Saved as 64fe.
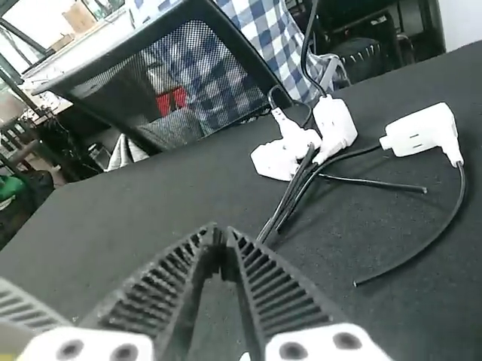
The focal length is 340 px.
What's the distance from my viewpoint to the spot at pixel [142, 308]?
3.5 inches
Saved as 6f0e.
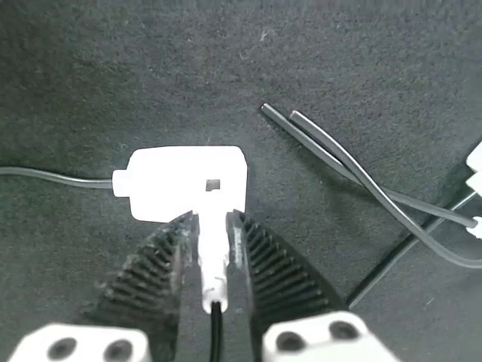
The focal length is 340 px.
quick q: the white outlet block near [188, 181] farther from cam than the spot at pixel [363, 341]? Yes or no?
yes
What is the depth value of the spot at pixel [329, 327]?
3.0 inches
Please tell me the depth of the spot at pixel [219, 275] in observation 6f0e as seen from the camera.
4.9 inches
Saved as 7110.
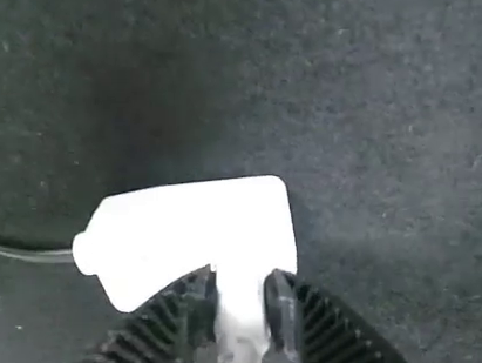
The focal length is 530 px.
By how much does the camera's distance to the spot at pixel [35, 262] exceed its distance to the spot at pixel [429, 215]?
1.5 inches
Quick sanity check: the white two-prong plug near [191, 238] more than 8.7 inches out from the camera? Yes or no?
no
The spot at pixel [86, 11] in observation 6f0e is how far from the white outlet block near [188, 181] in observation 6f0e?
3.0 inches
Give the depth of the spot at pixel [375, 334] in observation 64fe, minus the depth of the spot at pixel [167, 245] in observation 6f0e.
3.7 inches
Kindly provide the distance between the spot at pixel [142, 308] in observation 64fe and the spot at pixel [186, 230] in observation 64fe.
11.0 inches
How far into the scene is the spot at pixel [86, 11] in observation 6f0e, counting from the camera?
5.2 inches
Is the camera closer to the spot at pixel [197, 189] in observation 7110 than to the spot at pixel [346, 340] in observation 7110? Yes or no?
no
